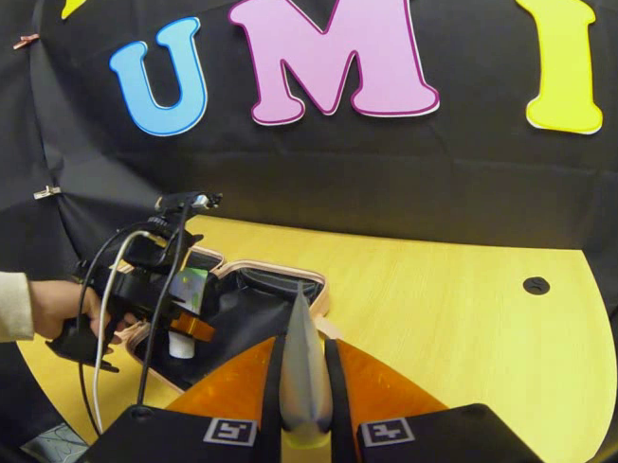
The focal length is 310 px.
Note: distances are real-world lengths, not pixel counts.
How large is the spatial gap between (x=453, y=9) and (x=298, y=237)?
67.5 cm

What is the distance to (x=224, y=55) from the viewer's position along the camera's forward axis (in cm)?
50.3

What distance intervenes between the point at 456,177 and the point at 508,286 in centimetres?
25.3

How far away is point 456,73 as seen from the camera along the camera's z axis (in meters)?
0.387

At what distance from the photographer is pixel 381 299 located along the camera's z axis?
0.525 meters

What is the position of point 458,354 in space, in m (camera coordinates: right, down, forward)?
(0.216, 0.207, 0.373)

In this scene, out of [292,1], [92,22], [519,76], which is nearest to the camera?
[519,76]

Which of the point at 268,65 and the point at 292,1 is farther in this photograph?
the point at 268,65

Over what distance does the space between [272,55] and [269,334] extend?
0.560 meters

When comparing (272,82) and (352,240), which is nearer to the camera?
(272,82)

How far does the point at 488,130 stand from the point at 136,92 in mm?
808

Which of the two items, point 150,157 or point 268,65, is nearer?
point 268,65

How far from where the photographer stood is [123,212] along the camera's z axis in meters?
0.795

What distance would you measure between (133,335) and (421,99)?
0.648m

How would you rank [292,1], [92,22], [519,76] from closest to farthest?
1. [519,76]
2. [292,1]
3. [92,22]

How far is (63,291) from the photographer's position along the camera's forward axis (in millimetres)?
231

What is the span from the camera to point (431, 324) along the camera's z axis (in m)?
0.444

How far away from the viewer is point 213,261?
61.4 centimetres

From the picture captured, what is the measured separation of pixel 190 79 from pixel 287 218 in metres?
0.448

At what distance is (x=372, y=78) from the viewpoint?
442mm

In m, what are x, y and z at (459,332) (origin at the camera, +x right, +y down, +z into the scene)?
(0.233, 0.183, 0.411)

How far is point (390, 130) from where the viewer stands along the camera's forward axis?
0.499 metres

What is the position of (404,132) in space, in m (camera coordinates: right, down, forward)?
(0.170, -0.196, 0.492)
